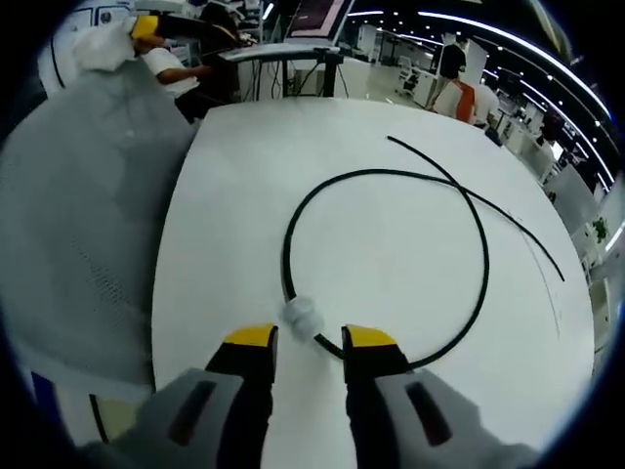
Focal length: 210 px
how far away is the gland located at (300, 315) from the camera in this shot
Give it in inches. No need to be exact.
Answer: Approx. 6in.
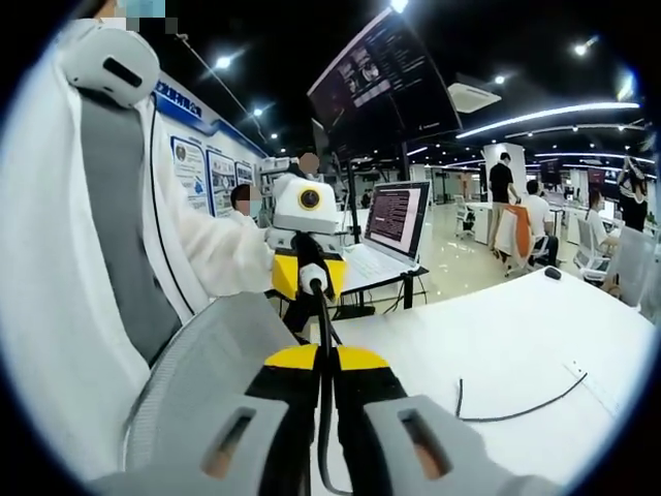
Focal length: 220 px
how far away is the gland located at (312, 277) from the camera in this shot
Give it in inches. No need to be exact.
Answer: Approx. 6in.
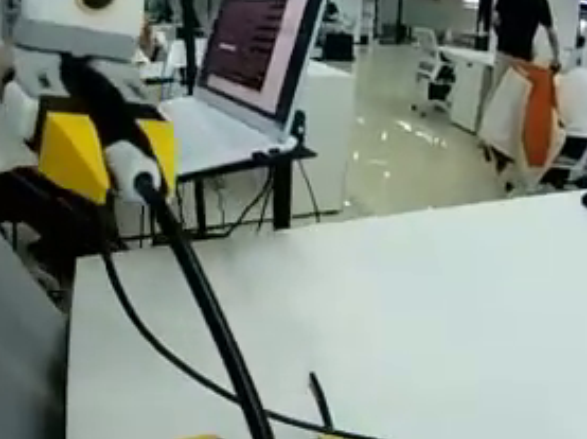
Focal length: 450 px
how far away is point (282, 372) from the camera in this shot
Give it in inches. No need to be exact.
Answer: Approx. 17in.
